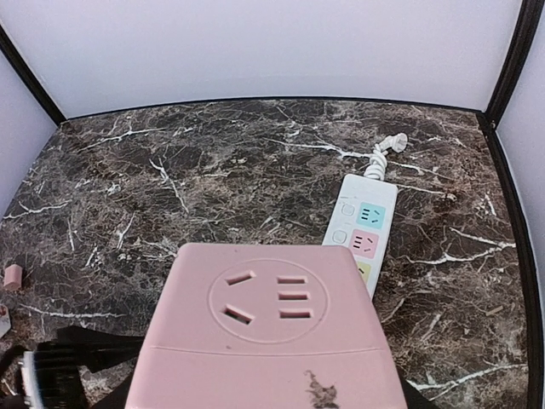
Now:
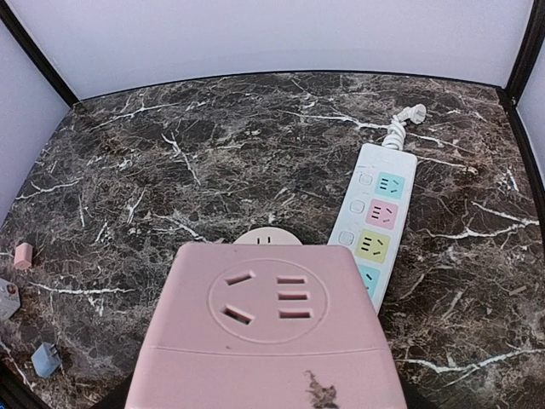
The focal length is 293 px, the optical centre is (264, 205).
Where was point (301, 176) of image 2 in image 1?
[285, 206]
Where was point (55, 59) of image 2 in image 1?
[44, 77]
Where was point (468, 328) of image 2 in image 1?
[447, 348]
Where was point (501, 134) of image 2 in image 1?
[480, 159]
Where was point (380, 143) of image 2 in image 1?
[362, 172]
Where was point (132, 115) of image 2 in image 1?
[120, 138]
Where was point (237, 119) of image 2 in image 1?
[223, 147]
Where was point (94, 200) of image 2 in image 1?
[83, 224]
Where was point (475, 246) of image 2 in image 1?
[453, 271]
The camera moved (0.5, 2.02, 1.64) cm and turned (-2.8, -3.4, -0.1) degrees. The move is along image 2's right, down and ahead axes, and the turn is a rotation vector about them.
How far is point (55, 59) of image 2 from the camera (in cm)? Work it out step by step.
Match in image 1: (44, 77)
Lens distortion: too large to triangulate
Depth ≈ 63.2 cm
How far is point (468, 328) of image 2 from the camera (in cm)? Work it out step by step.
Match in image 1: (447, 348)
Lens distortion: too large to triangulate
Depth ≈ 25.5 cm
